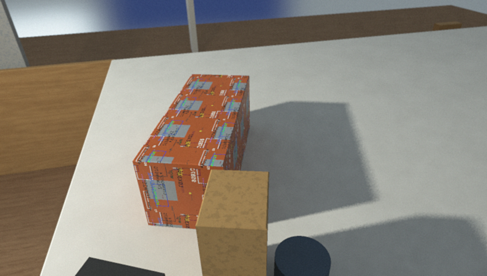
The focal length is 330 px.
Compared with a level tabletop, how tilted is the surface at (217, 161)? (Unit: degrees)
Approximately 0°

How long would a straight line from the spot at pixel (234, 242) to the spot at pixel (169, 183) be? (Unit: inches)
Approximately 4.1 inches

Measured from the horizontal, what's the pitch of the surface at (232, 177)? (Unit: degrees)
Approximately 0°

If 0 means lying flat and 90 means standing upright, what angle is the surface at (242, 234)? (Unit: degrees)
Approximately 90°

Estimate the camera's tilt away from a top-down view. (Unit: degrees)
Approximately 58°

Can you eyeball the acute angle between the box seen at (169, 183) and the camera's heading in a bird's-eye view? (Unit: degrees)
Approximately 8°

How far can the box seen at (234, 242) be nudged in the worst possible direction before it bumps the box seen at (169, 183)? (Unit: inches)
Approximately 1.0 inches

